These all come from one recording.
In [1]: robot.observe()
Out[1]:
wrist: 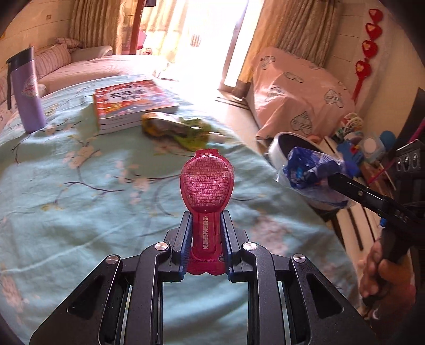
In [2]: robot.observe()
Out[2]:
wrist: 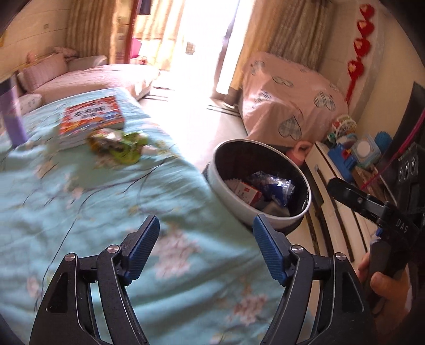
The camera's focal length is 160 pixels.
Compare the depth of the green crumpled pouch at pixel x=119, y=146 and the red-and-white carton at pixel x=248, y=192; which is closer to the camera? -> The green crumpled pouch
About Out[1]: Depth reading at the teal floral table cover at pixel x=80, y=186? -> 7 inches
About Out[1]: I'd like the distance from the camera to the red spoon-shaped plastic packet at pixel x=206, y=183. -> 5 inches
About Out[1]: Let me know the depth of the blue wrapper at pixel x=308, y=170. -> 5 inches
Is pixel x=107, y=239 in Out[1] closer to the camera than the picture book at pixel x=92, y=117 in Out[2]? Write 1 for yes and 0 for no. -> 1
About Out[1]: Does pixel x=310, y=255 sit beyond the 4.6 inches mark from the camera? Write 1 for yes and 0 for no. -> 1
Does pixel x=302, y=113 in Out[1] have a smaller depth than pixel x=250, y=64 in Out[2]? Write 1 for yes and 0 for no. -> 1
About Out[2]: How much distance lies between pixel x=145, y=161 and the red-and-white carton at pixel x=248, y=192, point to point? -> 8 inches
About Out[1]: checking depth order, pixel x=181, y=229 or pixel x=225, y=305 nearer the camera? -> Pixel x=181, y=229
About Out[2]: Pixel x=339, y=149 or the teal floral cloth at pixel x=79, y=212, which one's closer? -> The teal floral cloth at pixel x=79, y=212
